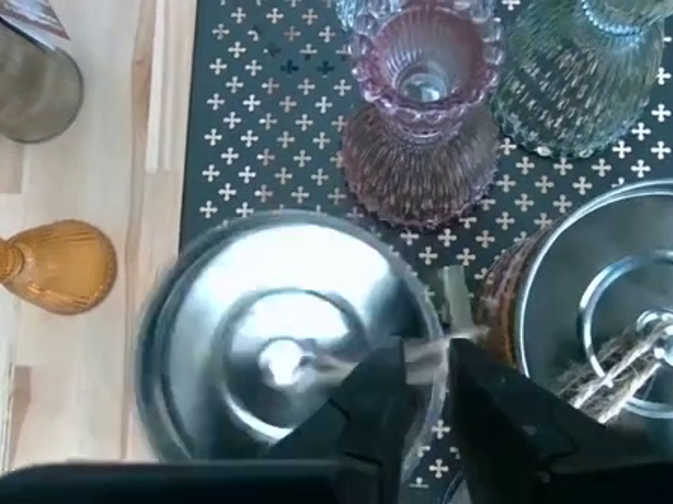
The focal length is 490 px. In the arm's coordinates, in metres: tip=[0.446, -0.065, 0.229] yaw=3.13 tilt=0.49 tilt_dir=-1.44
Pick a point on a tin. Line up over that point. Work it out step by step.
Tin: at (3, 80)
Going straight down, the gripper lands at: (426, 340)
Offset right in the image ≈ -0.261 m
Offset up in the image ≈ 0.157 m
Image right, in the arm's axes = (cos(yaw), sin(yaw)) = (cos(3.13), sin(3.13)) = (-1.000, 0.012)
Image up, in the arm's axes = (-sin(yaw), cos(yaw)) = (-0.012, -1.000)
Move = offset right × image right + offset up × image up = -0.261 × (-1.000, 0.012) + 0.157 × (-0.012, -1.000) = (0.259, -0.160) m
New position = tip + move = (0.446, -0.065) + (0.259, -0.160) = (0.705, -0.225) m
Distance to move = √(0.259² + (-0.160)²) = 0.304 m
Lined up before the move (within 0.02 m)? 0.304 ≥ 0.02, so no
